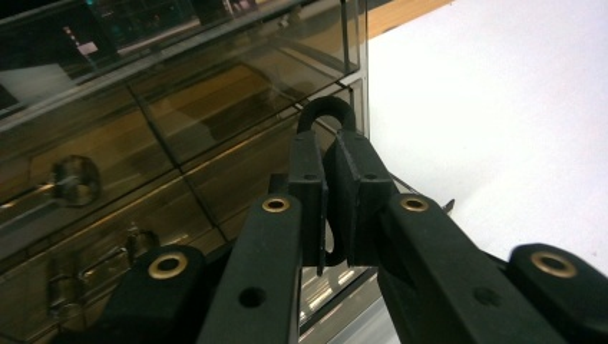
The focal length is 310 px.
Which of the two, pixel (515, 122) or the box located at (179, 121), is further from the camera?
Answer:
Pixel (515, 122), I'd say.
How far is pixel (165, 55) from me, looking through this camera?
Answer:
8.2 centimetres, roughly.
Which is farther from the spot the photo was taken from, pixel (197, 214) or pixel (495, 241)?
Answer:
Pixel (495, 241) sits farther back.
how far is pixel (106, 218) from the box located at (179, 121) in real life
Answer:
Roughly 3.8 centimetres in a straight line.
